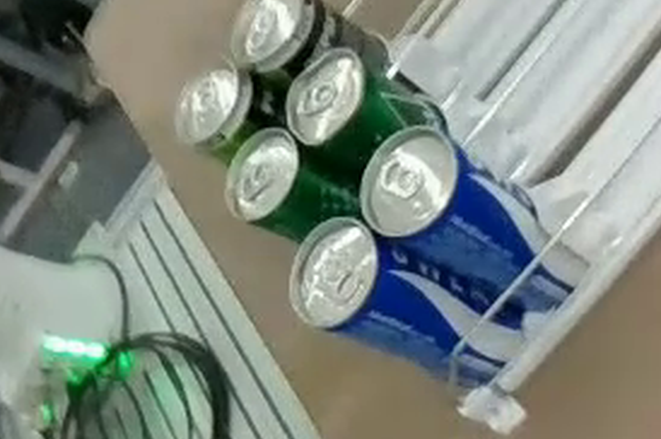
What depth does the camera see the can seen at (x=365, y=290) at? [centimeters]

37.9 centimeters

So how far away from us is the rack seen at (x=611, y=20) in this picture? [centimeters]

46.6 centimeters

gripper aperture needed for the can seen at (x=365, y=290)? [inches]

1.8 inches

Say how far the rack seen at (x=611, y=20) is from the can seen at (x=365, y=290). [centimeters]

24.6 centimeters

